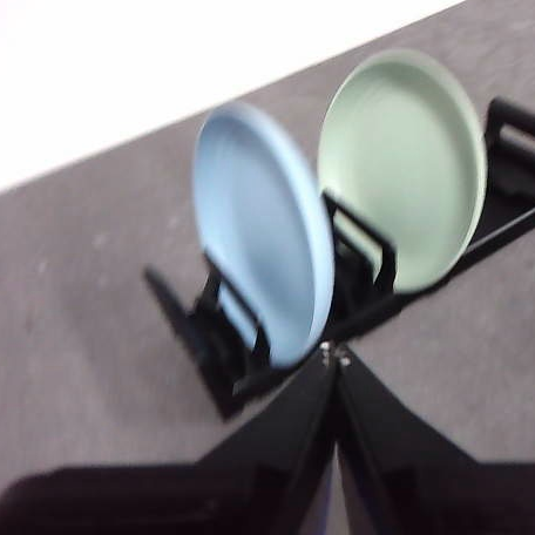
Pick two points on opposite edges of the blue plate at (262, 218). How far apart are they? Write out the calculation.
Real size ≈ 18.5 cm
Edge pixels: (211, 112), (317, 337)
Size in pixels = sqrt((317 - 211)^2 + (337 - 112)^2) = 249 px
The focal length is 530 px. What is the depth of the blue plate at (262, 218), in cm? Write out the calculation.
Distance = focal length * real size / size in pixels = 530 * 18.5 / 249 = 39.4 cm
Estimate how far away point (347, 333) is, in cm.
44.5
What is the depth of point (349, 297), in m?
0.455
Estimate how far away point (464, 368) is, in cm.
42.0
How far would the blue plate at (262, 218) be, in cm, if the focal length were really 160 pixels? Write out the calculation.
Distance = focal length * real size / size in pixels = 160 * 18.5 / 249 = 11.9 cm
